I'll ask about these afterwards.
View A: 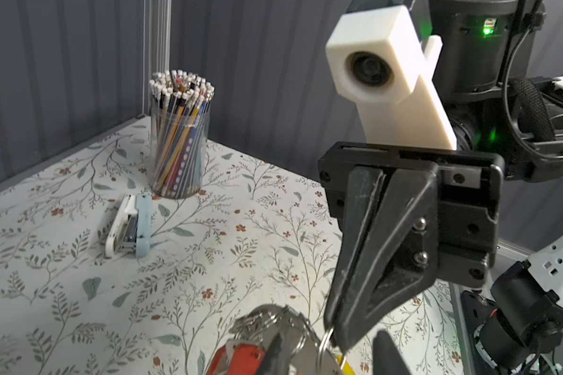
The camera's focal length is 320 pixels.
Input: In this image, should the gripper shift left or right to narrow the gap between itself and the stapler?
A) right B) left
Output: B
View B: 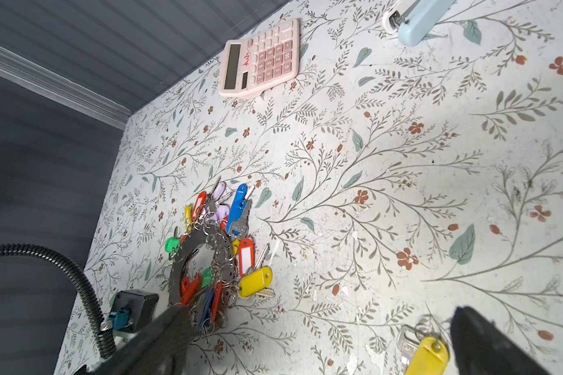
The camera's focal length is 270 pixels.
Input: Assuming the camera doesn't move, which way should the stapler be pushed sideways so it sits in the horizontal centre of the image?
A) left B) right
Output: A
